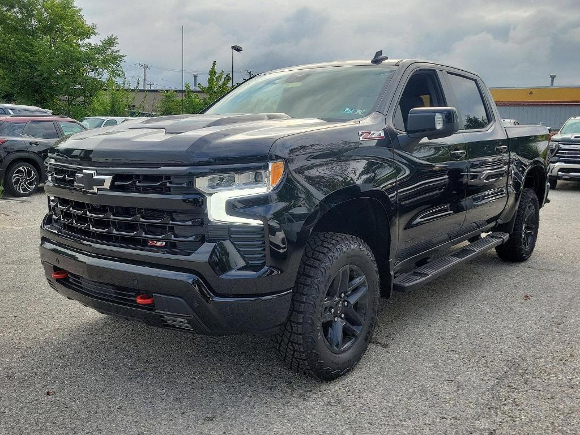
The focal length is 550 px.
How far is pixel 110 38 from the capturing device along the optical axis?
101 ft

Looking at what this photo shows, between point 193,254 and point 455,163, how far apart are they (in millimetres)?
2325

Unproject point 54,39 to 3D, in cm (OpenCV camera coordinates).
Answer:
(-1436, -1084, 3347)

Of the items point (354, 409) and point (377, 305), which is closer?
point (354, 409)

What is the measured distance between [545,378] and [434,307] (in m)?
1.31

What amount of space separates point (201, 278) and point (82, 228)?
839 mm

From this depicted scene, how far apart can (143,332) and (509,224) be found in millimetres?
3649

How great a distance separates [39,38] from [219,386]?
3430cm

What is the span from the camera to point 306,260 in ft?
9.37

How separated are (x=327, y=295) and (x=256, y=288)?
534mm

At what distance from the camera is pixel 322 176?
2846mm

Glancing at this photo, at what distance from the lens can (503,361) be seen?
3320 mm

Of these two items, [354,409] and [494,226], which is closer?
[354,409]

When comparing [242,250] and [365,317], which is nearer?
[242,250]

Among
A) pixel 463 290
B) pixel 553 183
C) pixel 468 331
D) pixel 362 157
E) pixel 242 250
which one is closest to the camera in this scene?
pixel 242 250

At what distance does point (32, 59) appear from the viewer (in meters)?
28.6

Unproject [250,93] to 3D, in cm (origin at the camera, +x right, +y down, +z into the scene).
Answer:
(-32, -99, 438)

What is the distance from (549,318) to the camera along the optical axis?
412 centimetres

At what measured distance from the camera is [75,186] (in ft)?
9.62

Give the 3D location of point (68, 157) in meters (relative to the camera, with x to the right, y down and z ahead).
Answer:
(-1.21, -0.33, 3.01)

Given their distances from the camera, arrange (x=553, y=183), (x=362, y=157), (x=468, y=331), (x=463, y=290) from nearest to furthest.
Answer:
(x=362, y=157) < (x=468, y=331) < (x=463, y=290) < (x=553, y=183)

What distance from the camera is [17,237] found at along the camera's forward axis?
22.6 ft

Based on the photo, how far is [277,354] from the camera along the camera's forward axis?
2.95m
